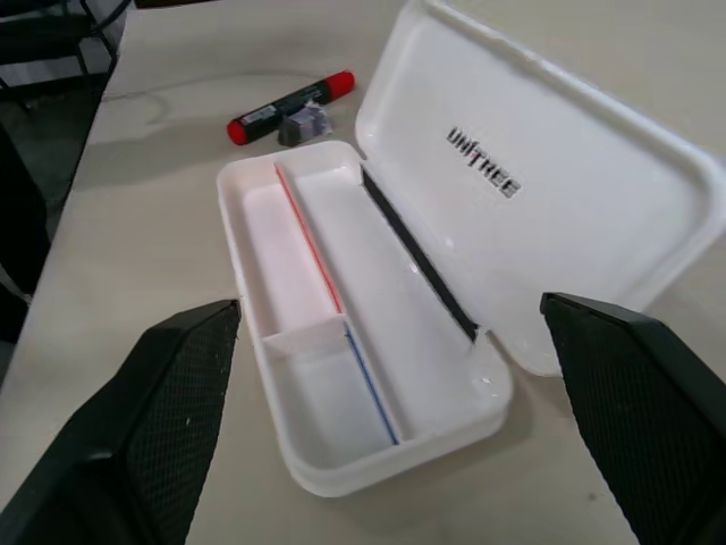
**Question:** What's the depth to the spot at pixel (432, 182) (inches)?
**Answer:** Roughly 8.6 in from the viewpoint.

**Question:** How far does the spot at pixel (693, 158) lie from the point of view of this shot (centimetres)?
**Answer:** Maybe 12.1 cm.

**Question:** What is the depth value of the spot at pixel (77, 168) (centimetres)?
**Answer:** Roughly 31.4 cm from the viewpoint.

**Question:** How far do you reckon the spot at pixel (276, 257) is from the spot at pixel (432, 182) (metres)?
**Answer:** The distance is about 0.089 m.

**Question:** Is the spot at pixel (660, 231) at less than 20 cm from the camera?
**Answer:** yes

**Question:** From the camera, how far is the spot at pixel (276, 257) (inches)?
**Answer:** Roughly 9.3 in.

